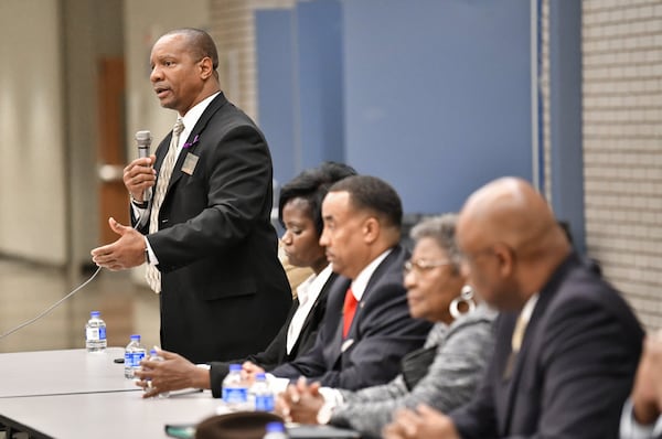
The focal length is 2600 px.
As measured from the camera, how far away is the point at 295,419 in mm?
6707

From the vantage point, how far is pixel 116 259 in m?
8.97

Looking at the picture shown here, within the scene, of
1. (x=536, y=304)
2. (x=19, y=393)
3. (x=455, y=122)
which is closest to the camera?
(x=536, y=304)

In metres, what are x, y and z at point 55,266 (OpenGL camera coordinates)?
(-3.53, -0.60, -33.34)

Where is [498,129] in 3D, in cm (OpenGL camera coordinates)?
(99, 53, -1541)

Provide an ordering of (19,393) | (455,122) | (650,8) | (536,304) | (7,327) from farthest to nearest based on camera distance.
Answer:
(7,327), (455,122), (650,8), (19,393), (536,304)

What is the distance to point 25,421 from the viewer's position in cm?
761

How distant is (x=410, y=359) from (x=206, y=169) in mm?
2958

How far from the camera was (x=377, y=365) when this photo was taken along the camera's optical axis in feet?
23.1

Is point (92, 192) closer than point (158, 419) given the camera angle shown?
No

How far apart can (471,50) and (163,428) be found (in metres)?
8.92

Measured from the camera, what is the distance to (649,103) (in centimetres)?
1359

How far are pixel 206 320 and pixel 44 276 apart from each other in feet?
74.8

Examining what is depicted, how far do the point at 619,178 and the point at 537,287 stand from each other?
878 cm

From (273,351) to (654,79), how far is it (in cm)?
502

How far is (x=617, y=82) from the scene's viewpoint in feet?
46.0

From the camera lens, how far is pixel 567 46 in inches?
568

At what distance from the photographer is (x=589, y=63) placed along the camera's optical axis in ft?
47.2

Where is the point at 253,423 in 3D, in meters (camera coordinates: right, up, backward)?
(-0.19, -0.49, -6.20)

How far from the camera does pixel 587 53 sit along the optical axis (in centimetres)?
1438

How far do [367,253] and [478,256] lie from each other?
2115 mm

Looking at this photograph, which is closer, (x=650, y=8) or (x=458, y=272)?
(x=458, y=272)

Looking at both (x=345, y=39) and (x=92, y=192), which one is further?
(x=92, y=192)
